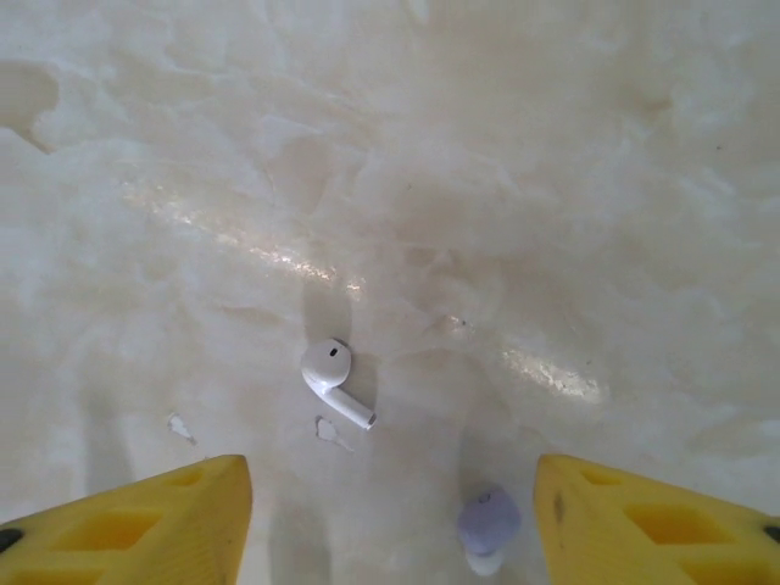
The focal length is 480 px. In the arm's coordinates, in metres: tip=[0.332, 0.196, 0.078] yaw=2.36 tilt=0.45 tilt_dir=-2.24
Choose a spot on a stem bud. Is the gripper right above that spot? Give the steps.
Stem bud: pixel (333, 378)
Spot straight below the gripper: (402, 400)
Gap right in the image ~ -0.022 m
Gap up in the image ~ 0.009 m
Image right, in the arm's axes = (cos(yaw), sin(yaw)) = (cos(2.36), sin(2.36)) = (-0.710, 0.704)
Image up, in the arm's axes = (-sin(yaw), cos(yaw)) = (-0.704, -0.710)
Move = gap right * image right + gap up * image up = -0.022 * (-0.710, 0.704) + 0.009 * (-0.704, -0.710) = (0.009, -0.022) m
Goal = tip + move = (0.332, 0.196) + (0.009, -0.022) = (0.341, 0.174) m
Distance to move = sqrt(0.009**2 + (-0.022)**2) = 0.024 m
Lined up (within 0.02 m)? 0.024 >= 0.02, so no
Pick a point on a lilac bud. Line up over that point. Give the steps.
Lilac bud: pixel (489, 527)
Spot straight below the gripper: (402, 400)
Gap right in the image ~ 0.028 m
Gap up in the image ~ -0.038 m
Image right, in the arm's axes = (cos(yaw), sin(yaw)) = (cos(2.36), sin(2.36)) = (-0.710, 0.704)
Image up, in the arm's axes = (-sin(yaw), cos(yaw)) = (-0.704, -0.710)
Move = gap right * image right + gap up * image up = 0.028 * (-0.710, 0.704) + (-0.038) * (-0.704, -0.710) = (0.007, 0.047) m
Goal = tip + move = (0.332, 0.196) + (0.007, 0.047) = (0.339, 0.243) m
Distance to move = sqrt(0.007**2 + 0.047**2) = 0.048 m
Lined up already (within 0.02 m)? 0.048 >= 0.02, so no
